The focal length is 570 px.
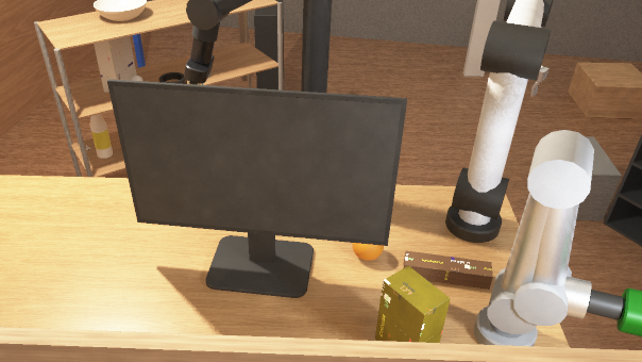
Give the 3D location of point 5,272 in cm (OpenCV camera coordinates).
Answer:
(-69.6, 20.0, 122.1)

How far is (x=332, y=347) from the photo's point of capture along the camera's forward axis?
54.8 centimetres

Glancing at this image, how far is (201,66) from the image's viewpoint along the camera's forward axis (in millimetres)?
1316

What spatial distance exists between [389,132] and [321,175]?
0.515 feet

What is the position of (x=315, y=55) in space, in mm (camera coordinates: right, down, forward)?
(-13, -262, 1217)

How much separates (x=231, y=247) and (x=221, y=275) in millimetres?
90

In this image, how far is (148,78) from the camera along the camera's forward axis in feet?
7.308

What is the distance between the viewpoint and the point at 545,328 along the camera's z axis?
1.148m

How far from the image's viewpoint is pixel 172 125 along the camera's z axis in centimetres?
106.7

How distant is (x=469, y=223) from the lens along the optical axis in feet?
4.441

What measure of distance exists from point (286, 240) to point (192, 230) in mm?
227

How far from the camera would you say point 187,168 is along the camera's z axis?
1.122m

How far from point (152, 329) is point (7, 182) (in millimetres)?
697

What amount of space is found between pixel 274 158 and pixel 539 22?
2.161 ft

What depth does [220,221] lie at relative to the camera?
1.193m

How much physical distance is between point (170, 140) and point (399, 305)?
1.717 feet

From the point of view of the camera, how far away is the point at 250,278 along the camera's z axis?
3.995ft

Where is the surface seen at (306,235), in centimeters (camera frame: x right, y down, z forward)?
(-3.1, 11.4, 119.1)
